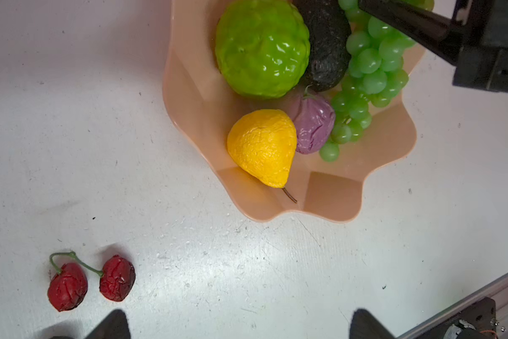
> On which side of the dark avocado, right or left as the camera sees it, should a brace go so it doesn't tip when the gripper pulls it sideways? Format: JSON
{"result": "left"}
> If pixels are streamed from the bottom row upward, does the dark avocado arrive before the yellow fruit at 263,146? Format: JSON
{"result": "no"}
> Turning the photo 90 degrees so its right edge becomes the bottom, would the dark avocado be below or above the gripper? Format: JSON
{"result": "below"}
